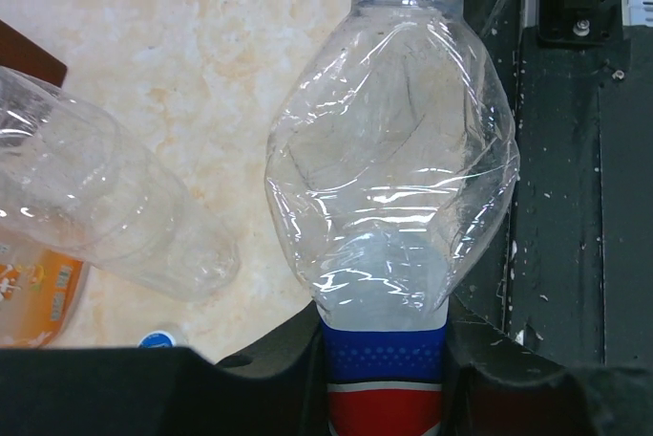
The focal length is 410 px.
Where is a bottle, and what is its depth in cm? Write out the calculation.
Pixel: (392, 171)
Edge pixels: (276, 229), (495, 229)
Size in the image = 495 - 276 = 219 px
Actual size ≈ 5.1 cm
Depth = focal length * actual size / size in the image = 410 * 5.1 / 219 = 9.5 cm
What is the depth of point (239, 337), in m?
0.287
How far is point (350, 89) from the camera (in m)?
0.090
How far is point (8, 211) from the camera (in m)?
0.155
